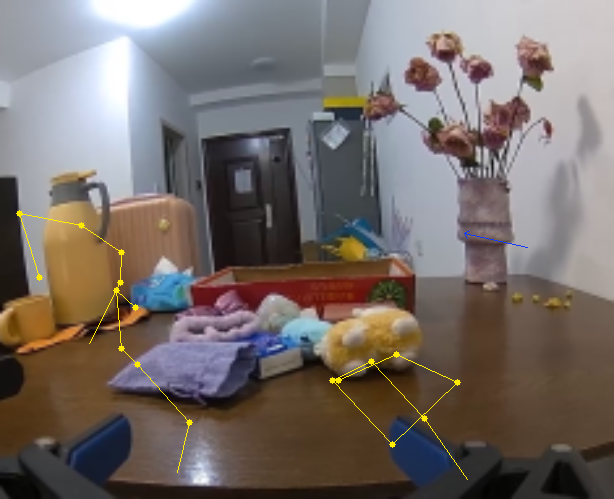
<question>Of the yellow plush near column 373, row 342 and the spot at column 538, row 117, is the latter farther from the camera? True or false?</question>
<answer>True</answer>
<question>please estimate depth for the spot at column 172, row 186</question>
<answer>About 13.3 ft</answer>
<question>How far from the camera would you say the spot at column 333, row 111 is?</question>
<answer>About 11.3 ft</answer>
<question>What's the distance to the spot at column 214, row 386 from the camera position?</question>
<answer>About 1.0 ft</answer>
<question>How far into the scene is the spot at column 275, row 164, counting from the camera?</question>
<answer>About 16.6 ft</answer>
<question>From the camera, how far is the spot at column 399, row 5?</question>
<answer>About 6.2 ft</answer>
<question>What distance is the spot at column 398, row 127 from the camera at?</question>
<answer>About 8.0 ft</answer>
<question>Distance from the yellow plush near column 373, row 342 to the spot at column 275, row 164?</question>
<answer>About 16.0 ft</answer>
